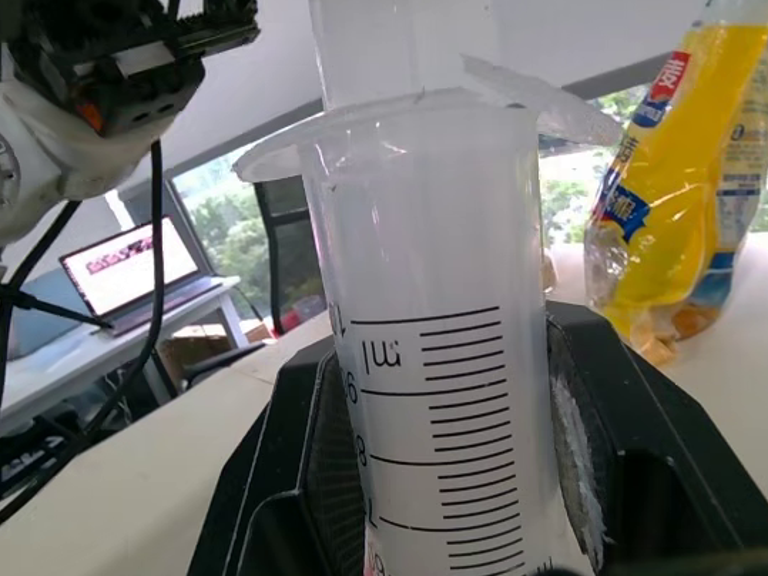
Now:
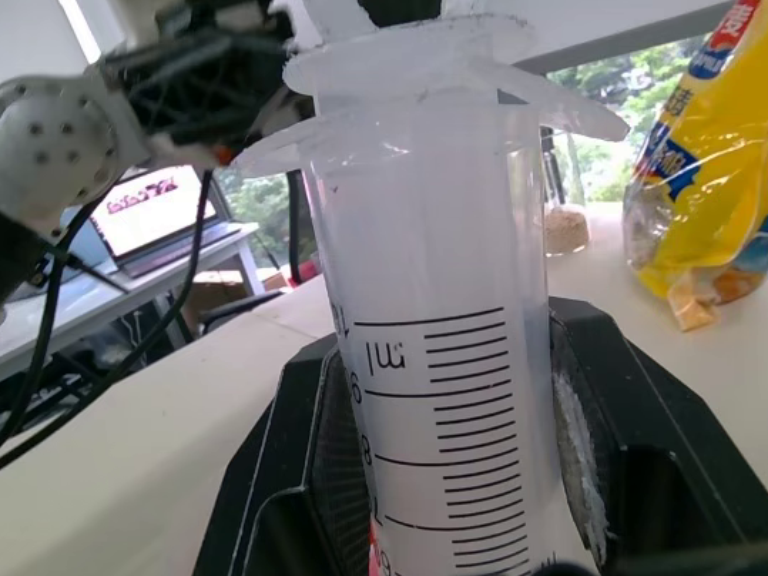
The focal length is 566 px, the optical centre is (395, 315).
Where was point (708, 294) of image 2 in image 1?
[668, 331]
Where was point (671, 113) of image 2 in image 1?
[621, 159]
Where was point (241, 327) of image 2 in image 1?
[221, 382]
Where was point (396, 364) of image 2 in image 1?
moved
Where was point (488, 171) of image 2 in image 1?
moved
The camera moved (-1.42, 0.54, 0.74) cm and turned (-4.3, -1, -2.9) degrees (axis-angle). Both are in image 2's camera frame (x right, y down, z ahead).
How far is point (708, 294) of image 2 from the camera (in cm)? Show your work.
Same point in image 1: (668, 331)
Lens distortion: small
Without the rotation = (668, 331) rotated by (4.3, 1, 2.9) degrees = (680, 303)
Disparity in x = 680 − 708 = -28 px
Pixels from centre = 680 − 395 = 285 px
Depth = (focal length × move right − pixels from centre × move ahead) / disparity = (566 × (-1.42) − 285 × 0.74) / (-28) = (-803.72 − 210.9) / (-28) = -1014.62 / (-28) = 36.2 cm
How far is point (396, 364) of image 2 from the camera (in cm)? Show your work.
Same point in image 1: it moved, so can't triangulate
Depth by eye ≈ 7.7 cm
